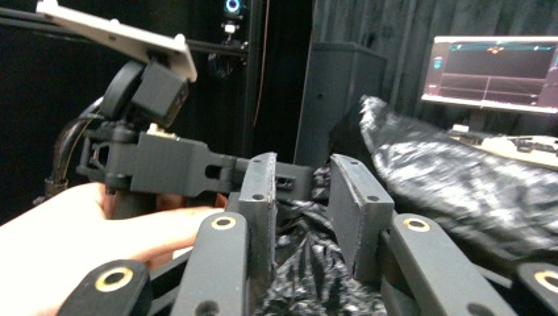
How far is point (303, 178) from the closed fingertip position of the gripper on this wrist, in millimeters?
80

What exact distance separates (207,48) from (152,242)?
4.550 ft

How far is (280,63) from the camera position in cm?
151.9

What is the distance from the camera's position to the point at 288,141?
159.0 centimetres

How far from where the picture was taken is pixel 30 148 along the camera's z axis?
1.098m

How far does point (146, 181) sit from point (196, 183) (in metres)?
0.024

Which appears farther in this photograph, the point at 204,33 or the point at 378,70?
the point at 378,70

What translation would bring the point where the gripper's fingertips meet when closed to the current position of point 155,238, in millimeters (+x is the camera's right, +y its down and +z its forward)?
(-70, 34, 31)

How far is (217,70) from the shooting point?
1493 millimetres

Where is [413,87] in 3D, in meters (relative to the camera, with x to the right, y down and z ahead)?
(0.930, -0.483, 1.957)

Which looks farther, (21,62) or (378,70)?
(378,70)

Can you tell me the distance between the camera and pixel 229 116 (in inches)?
64.34

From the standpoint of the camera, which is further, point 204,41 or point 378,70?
point 378,70

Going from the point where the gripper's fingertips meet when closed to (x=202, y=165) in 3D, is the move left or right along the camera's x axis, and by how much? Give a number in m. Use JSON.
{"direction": "left", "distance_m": 0.047}

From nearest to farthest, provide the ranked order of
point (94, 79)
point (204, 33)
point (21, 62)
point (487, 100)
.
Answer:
point (21, 62), point (94, 79), point (204, 33), point (487, 100)

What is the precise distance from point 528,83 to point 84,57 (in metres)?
2.023

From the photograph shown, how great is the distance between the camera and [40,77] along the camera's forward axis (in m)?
1.050

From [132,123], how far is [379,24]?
2.247m

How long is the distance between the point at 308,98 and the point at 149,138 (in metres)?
1.584

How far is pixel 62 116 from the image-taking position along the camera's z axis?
1.129 metres

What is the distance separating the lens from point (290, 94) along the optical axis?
1526mm

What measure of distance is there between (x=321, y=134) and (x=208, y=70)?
71.5cm

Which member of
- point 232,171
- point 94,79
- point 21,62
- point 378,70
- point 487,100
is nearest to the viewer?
point 232,171

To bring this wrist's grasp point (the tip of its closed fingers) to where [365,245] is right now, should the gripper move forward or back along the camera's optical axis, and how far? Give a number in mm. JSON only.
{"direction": "back", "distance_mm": 33}

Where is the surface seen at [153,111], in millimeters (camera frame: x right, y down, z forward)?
(-71, -26, 161)

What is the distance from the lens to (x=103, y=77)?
3.826 ft

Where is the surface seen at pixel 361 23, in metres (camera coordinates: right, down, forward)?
(0.614, -1.001, 2.113)
